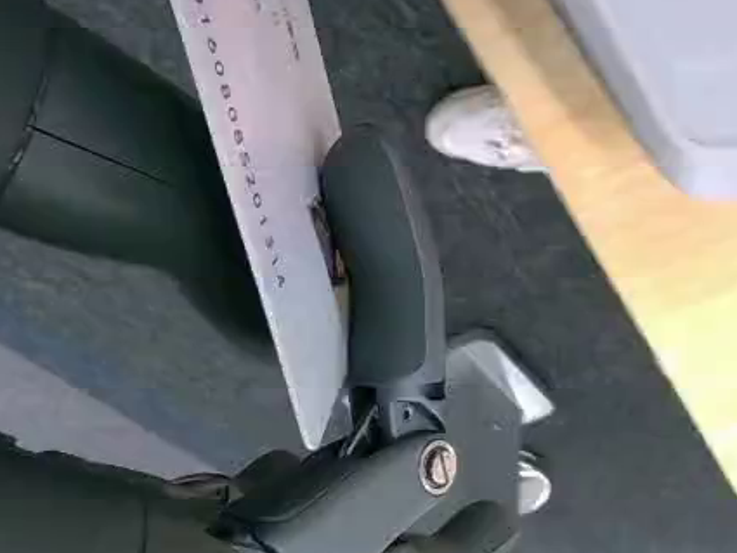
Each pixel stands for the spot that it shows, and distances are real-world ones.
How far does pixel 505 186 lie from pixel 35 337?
2.867 ft

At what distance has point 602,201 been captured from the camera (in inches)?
7.14

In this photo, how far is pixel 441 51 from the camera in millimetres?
981

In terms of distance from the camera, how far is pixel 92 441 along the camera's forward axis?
1.597m

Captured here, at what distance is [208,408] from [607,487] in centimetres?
95.4

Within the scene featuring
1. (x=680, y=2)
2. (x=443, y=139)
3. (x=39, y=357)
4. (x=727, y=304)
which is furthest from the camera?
(x=39, y=357)

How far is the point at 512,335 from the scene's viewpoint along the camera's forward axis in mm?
1352

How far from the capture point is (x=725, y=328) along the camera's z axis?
0.699 ft

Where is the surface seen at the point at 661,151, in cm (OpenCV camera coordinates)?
(5.3, -2.2, 13.8)

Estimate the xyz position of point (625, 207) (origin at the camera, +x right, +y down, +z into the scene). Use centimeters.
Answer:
(6.2, -1.6, 18.2)

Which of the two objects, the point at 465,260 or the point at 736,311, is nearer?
the point at 736,311

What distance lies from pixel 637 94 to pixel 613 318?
4.122 ft

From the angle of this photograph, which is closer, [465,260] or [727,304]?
[727,304]

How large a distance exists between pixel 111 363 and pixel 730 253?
4.456 feet

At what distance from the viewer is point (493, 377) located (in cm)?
139.1

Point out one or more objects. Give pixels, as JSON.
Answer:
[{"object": "card", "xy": [255, 110]}]

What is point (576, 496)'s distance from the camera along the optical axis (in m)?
1.776

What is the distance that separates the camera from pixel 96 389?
57.83 inches
